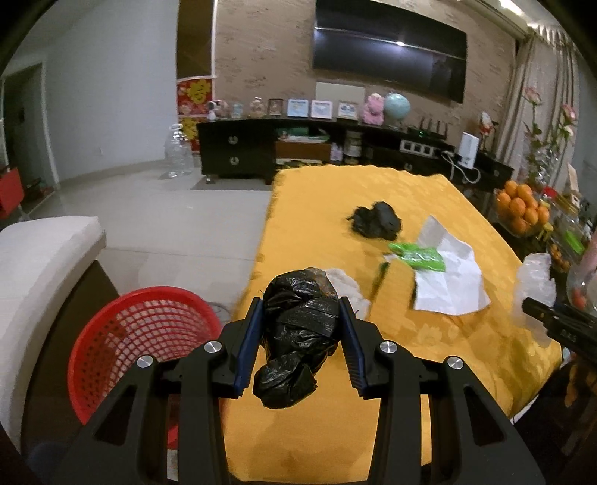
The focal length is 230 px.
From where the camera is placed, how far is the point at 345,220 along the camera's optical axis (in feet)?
1.32

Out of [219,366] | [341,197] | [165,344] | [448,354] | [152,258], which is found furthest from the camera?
[152,258]

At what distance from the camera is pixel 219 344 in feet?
0.25

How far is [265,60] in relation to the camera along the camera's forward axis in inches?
50.00

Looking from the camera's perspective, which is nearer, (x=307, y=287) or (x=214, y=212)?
(x=307, y=287)

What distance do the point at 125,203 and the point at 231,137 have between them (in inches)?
35.18

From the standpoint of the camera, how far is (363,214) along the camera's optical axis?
363 mm

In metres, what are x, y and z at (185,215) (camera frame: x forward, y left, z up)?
(1.147, 0.617, 0.182)

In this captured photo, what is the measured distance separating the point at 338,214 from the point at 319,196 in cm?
7.7

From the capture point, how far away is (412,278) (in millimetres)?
224

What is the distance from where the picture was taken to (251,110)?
4.096ft

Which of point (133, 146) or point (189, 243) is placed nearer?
point (189, 243)

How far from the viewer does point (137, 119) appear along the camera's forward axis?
4.903 feet

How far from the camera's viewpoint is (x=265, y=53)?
1.23 metres

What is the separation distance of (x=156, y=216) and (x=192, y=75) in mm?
1180

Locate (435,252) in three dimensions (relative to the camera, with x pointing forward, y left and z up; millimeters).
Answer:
(234, -159, -4)

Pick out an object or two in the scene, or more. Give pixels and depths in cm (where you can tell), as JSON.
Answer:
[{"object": "yellow tablecloth", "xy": [429, 194], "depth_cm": 54.0}, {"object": "red mesh plastic basket", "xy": [145, 336]}]

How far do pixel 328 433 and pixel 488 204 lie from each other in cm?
226.2
